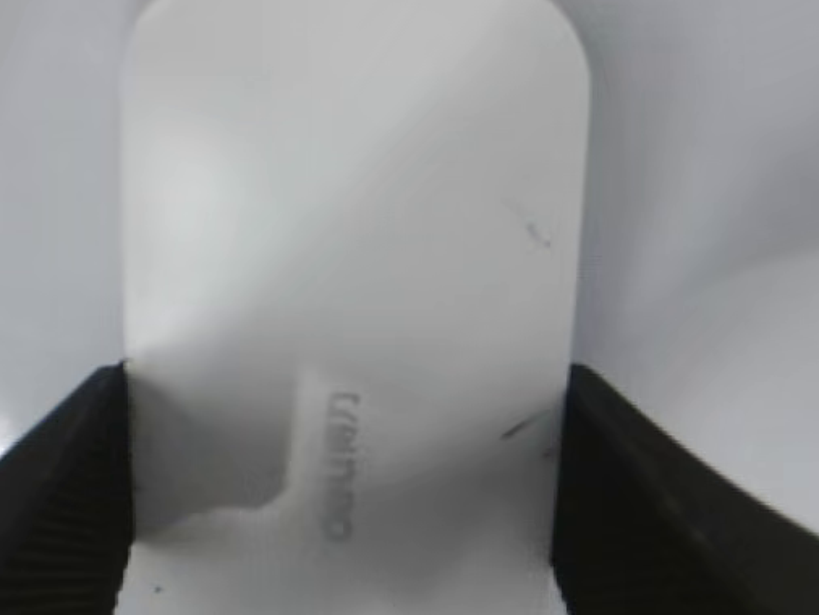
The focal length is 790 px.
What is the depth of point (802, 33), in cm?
12.8
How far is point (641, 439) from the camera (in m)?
0.094
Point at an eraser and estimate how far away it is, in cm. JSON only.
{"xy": [353, 214], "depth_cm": 10.3}
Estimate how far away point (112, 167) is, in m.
0.131
